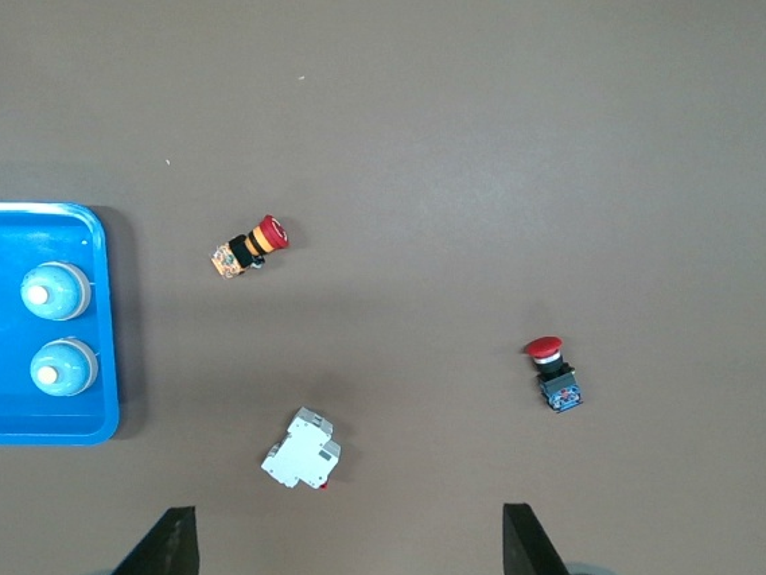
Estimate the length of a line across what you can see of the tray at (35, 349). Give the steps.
True span ≈ 26.1 cm
Endpoints: (35, 204), (35, 443)
Apparent span = 443 - 204 = 239 px
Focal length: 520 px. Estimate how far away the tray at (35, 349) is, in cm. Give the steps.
Distance from the camera = focal length * true span / apparent span = 520 * 26.1 / 239 = 56.8 cm
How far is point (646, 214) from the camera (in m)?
0.558
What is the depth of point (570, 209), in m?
0.558
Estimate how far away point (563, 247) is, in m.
0.565
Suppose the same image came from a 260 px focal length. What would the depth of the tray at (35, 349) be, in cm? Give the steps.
Distance from the camera = focal length * true span / apparent span = 260 * 26.1 / 239 = 28.4 cm
